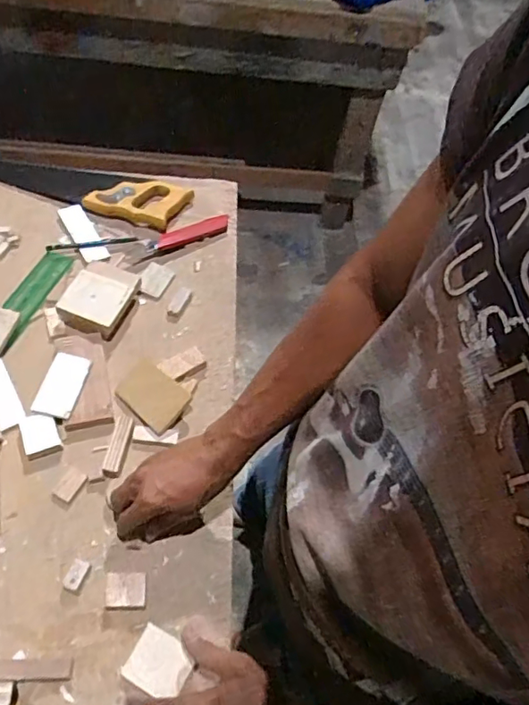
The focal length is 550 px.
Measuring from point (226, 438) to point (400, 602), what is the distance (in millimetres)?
251

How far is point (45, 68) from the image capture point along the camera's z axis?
150.8 centimetres

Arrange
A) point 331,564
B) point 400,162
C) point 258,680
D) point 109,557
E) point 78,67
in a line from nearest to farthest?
1. point 331,564
2. point 258,680
3. point 109,557
4. point 78,67
5. point 400,162

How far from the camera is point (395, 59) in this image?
57.73 inches

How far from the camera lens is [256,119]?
1639 mm

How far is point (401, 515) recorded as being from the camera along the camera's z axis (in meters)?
0.33

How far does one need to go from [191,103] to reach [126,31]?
276 millimetres

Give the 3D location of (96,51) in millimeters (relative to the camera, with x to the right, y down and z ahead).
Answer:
(-461, -824, 1471)

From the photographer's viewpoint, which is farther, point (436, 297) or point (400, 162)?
point (400, 162)

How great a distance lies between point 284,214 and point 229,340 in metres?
1.31

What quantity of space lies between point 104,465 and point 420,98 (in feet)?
7.95

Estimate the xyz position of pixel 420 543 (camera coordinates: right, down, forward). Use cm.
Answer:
(8.6, 10.6, 30.8)

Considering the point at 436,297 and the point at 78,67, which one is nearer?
the point at 436,297

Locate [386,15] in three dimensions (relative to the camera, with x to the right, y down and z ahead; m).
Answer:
(0.305, -0.852, 1.406)

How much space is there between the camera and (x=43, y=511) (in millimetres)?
594

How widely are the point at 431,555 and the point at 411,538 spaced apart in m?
0.02

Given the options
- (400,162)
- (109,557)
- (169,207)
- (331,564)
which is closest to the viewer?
(331,564)

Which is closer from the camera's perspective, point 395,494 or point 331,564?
point 395,494

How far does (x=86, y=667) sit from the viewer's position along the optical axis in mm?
521

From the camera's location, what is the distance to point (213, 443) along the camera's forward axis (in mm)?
539

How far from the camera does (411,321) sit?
1.023ft

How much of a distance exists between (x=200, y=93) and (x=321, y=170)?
0.45 meters

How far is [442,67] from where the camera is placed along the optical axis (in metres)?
2.51
